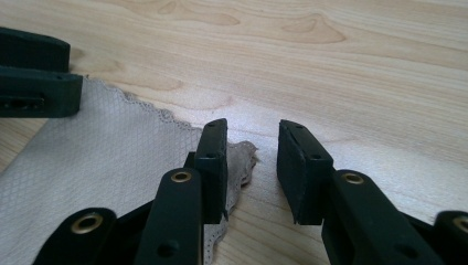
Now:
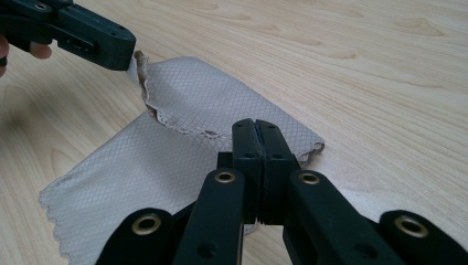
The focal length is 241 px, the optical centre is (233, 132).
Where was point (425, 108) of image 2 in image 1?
hidden
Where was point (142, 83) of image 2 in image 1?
moved
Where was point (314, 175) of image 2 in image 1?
on the gripper
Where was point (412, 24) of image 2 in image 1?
[305, 26]
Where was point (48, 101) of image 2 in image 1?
out of view
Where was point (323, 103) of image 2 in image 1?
hidden
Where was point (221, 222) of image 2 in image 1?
on the gripper
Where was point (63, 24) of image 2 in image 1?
moved
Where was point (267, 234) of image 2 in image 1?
out of view
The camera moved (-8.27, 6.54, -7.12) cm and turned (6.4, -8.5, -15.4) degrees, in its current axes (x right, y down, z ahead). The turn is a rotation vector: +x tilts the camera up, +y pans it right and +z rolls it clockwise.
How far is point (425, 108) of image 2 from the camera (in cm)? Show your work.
Same point in image 1: hidden, so can't triangulate
Depth ≈ 16.6 cm
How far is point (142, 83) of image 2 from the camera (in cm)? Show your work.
Same point in image 1: it moved, so can't triangulate
Depth ≈ 16.4 cm
